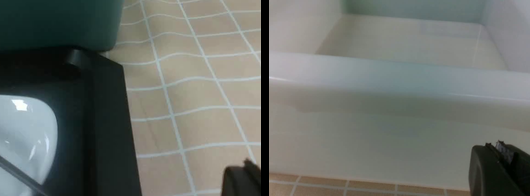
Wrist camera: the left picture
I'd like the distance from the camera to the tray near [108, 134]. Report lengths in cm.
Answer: ~28.6cm
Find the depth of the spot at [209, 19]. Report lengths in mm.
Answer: ~462mm
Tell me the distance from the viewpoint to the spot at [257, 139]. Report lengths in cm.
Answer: ~31.9cm
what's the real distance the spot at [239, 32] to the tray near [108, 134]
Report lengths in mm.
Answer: ~224mm
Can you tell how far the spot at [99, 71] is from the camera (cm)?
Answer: ~34.5cm
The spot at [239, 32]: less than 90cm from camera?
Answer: yes
